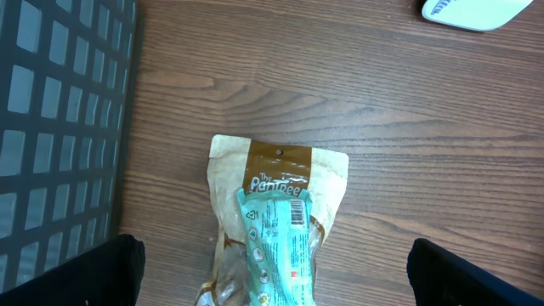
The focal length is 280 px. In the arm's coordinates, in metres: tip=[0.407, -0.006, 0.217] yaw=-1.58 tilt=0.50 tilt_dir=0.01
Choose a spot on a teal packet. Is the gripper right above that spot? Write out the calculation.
Teal packet: at (274, 211)
Where the gripper would land: (273, 194)
Error right in the image ≈ 0.001 m
Error up in the image ≈ -0.015 m
Image right, in the arm's axes = (cos(yaw), sin(yaw)) = (cos(-1.58), sin(-1.58)) = (-0.009, -1.000)
Image up, in the arm's axes = (-sin(yaw), cos(yaw)) = (1.000, -0.009)
Move = error right * image right + error up * image up = 0.001 * (-0.009, -1.000) + (-0.015) * (1.000, -0.009) = (-0.015, -0.001) m
Target = tip + move = (0.407, -0.006) + (-0.015, -0.001) = (0.392, -0.007) m
Distance to move = sqrt((-0.015)^2 + (-0.001)^2) = 0.015 m
Lined up (within 0.02 m)? 0.015 < 0.02, so yes
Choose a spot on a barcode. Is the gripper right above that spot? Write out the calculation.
Barcode: at (297, 203)
Where the gripper would land: (273, 194)
Error right in the image ≈ 0.024 m
Error up in the image ≈ -0.008 m
Image right, in the arm's axes = (cos(yaw), sin(yaw)) = (cos(-1.58), sin(-1.58)) = (-0.009, -1.000)
Image up, in the arm's axes = (-sin(yaw), cos(yaw)) = (1.000, -0.009)
Move = error right * image right + error up * image up = 0.024 * (-0.009, -1.000) + (-0.008) * (1.000, -0.009) = (-0.008, -0.024) m
Target = tip + move = (0.407, -0.006) + (-0.008, -0.024) = (0.399, -0.030) m
Distance to move = sqrt((-0.008)^2 + (-0.024)^2) = 0.025 m
Lined up (within 0.02 m)? 0.025 >= 0.02, so no
